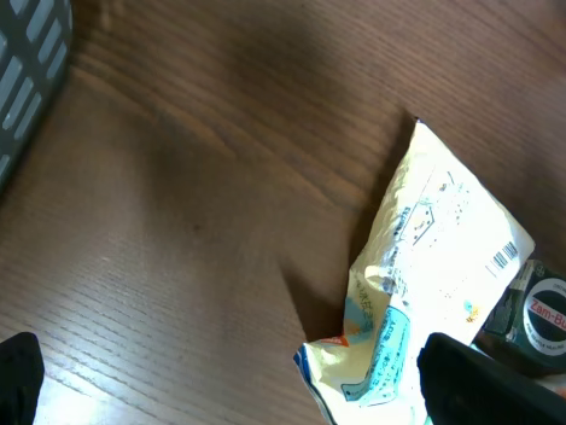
Compared with the fingertips, the yellow-white pouch at pixel [448, 248] sits off to the side by 141 millimeters right.
Looking through the camera, the yellow-white pouch at pixel [448, 248] is about 248 millimeters away.
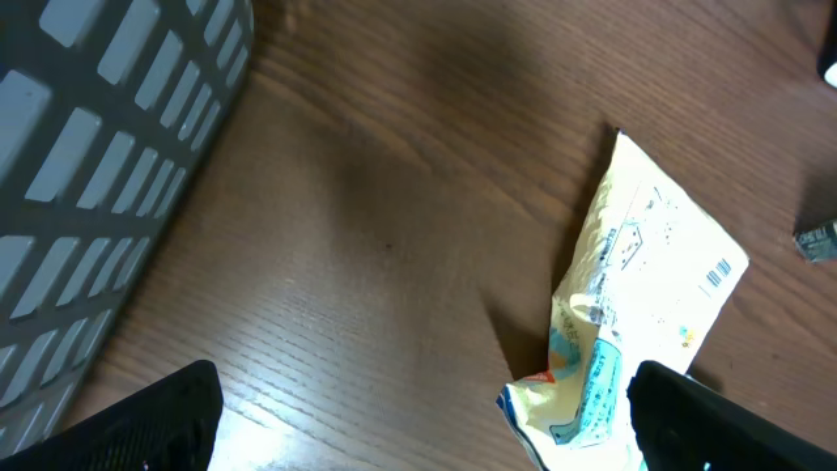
Compared with the fingertips, the yellow-white pouch at pixel [658, 267] sits off to the side by 139 millimeters right.
Looking through the camera, the yellow-white pouch at pixel [658, 267] is about 248 millimeters away.
